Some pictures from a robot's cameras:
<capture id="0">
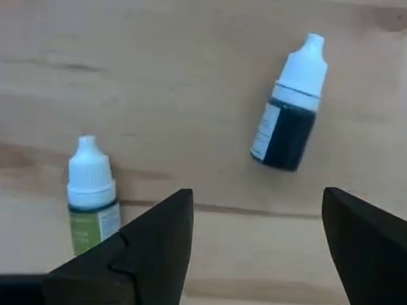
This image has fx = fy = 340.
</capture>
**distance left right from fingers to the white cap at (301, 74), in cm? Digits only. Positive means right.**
1.3

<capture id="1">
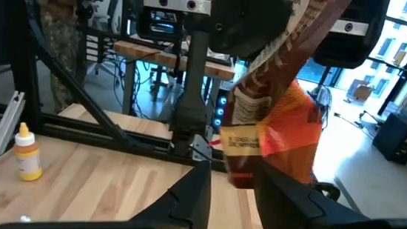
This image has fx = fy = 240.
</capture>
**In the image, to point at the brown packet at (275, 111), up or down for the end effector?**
up

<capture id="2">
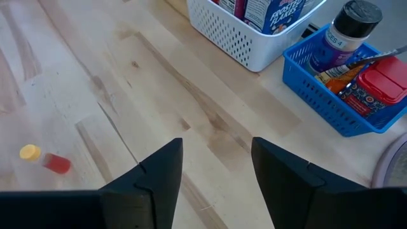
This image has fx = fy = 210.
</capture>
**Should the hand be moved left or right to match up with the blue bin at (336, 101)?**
right

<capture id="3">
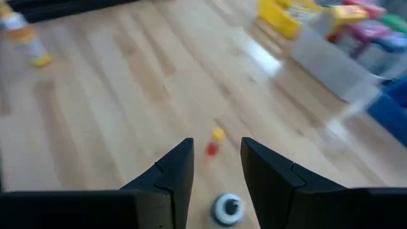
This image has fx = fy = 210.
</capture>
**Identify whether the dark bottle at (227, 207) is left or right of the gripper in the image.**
right

